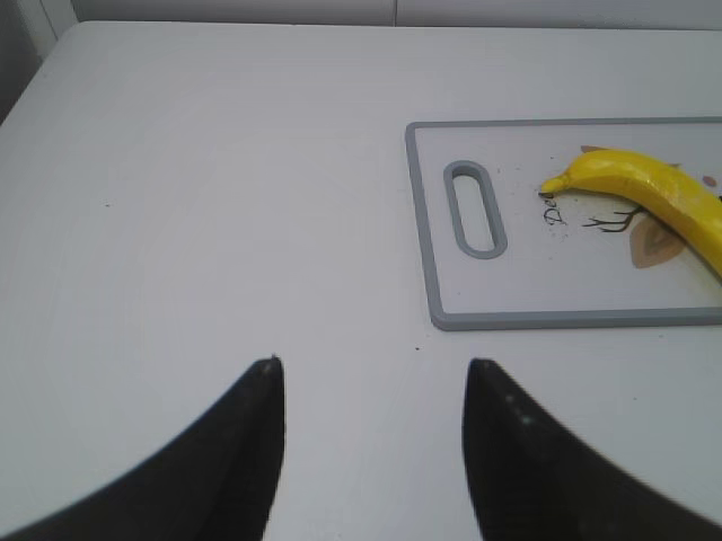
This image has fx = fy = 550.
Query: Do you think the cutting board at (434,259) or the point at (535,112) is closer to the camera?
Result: The cutting board at (434,259) is closer.
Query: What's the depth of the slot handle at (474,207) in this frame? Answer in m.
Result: Its depth is about 0.466 metres.
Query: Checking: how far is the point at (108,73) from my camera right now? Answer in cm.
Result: I'd say 58.7 centimetres.
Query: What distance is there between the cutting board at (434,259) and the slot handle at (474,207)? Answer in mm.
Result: I'd say 71 millimetres.
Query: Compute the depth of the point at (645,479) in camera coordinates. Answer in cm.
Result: That's 32.7 centimetres.
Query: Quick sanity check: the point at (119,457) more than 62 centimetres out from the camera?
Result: nope
